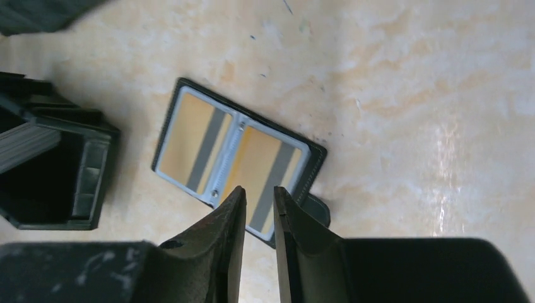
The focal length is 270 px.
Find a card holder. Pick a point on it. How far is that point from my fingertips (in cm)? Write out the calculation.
Where the fingertips would meet: at (260, 191), depth: about 14.9 cm
Card holder: at (223, 151), depth: about 25.0 cm
Ahead = object depth - fingertip depth = 25.0 - 14.9 = 10.1 cm
Right of the fingertips: about -3.6 cm
Down from the fingertips: about -2.2 cm
Straight-line distance = sqrt(ahead^2 + right^2 + down^2) = sqrt(10.1^2 + (-3.6)^2 + (-2.2)^2) = 10.9 cm
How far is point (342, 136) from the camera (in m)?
0.220
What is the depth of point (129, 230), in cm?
32.0
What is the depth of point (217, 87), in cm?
25.5
